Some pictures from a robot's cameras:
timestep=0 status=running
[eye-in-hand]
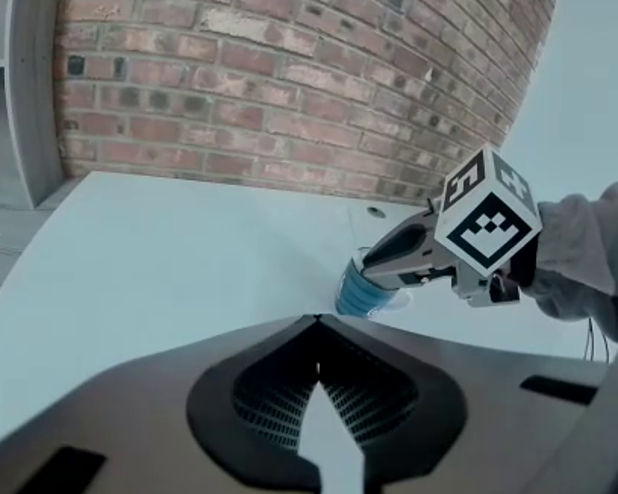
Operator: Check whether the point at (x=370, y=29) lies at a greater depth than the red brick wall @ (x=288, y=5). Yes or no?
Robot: yes
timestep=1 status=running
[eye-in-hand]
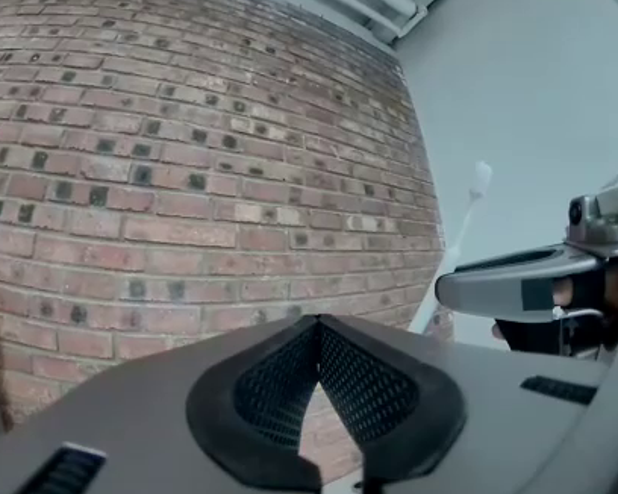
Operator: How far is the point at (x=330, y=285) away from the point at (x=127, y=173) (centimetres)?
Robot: About 53.8 centimeters apart.
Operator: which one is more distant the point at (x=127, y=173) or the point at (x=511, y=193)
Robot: It's the point at (x=511, y=193).
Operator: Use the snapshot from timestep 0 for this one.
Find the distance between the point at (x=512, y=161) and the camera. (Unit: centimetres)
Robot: I'd estimate 67.0 centimeters.
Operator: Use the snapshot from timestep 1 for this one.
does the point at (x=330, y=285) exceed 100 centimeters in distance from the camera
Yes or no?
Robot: no
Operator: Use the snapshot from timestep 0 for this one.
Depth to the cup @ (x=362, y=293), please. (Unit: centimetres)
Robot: The cup @ (x=362, y=293) sits about 28.8 centimeters away.
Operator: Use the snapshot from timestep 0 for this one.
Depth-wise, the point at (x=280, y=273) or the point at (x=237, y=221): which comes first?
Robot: Going with the point at (x=280, y=273).
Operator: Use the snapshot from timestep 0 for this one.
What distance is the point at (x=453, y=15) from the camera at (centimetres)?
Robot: I'd say 32.9 centimeters.
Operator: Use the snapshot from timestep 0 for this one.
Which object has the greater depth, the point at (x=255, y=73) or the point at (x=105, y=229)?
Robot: The point at (x=255, y=73) lies farther out.
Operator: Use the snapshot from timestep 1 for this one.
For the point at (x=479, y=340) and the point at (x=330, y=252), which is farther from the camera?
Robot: The point at (x=479, y=340) is farther.
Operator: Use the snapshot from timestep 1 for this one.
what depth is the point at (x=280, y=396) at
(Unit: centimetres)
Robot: Around 8.1 centimeters.
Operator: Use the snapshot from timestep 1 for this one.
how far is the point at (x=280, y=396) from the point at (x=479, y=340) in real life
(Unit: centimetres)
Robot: Straight line: 101.1 centimeters.
